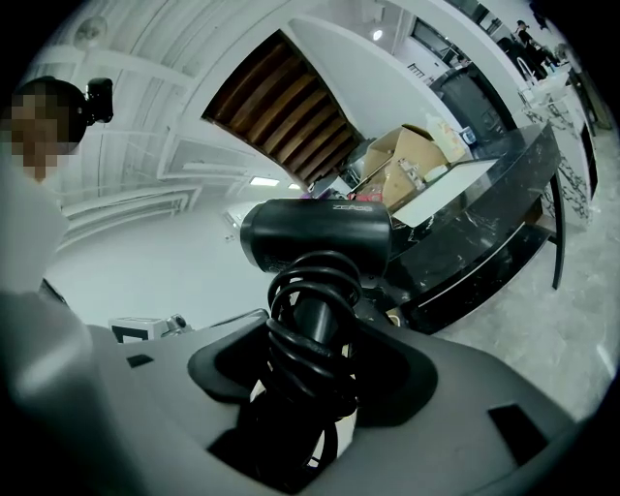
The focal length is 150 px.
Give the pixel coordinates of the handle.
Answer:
(312, 333)

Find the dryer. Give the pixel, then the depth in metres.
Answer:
[316,232], 0.109 metres

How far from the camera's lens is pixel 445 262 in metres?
0.296

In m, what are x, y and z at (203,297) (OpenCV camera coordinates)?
(-1.274, 0.626, 1.498)

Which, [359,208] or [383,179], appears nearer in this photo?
[359,208]

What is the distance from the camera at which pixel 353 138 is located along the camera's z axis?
207.2 centimetres

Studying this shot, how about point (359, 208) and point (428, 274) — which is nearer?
point (359, 208)

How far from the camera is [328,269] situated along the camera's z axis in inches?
3.87

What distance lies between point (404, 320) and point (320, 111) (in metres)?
2.478

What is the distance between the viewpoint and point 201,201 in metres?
2.181

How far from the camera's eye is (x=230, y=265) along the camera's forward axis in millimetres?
2018

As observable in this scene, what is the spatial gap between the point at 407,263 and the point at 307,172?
2482 mm

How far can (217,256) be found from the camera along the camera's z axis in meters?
1.942

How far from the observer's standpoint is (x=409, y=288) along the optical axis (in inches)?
13.78

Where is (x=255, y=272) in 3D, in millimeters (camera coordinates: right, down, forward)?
(-877, 431, 2289)

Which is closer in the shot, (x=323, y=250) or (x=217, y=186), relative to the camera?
(x=323, y=250)

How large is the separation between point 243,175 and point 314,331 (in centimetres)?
306.6

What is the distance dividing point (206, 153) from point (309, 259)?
2269 millimetres

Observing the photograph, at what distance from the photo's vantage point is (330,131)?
185.6 cm
